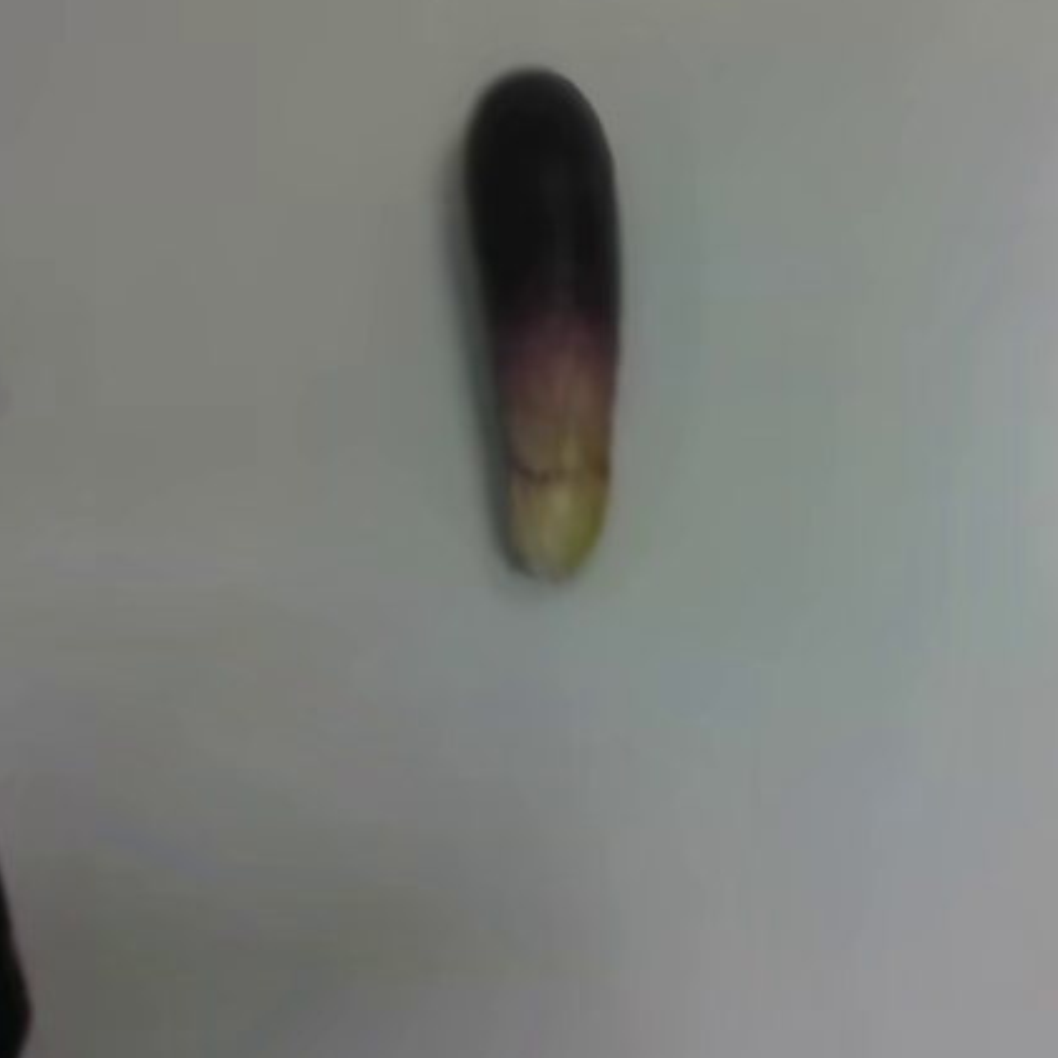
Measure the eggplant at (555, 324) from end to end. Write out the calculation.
Real size ≈ 13.5 cm
Opposite edges: (529, 71), (580, 567)
Size in pixels = sqrt((580 - 529)^2 + (567 - 71)^2) = 499 px
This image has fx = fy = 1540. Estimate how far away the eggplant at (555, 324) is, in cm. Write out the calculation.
Distance from the camera = focal length * real size / size in pixels = 1540 * 13.5 / 499 = 41.7 cm
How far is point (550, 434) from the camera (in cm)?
38.2
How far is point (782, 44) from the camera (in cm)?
48.0
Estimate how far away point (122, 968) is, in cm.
35.8
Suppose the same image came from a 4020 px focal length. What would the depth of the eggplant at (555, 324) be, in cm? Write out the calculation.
Distance from the camera = focal length * real size / size in pixels = 4020 * 13.5 / 499 = 108.8 cm
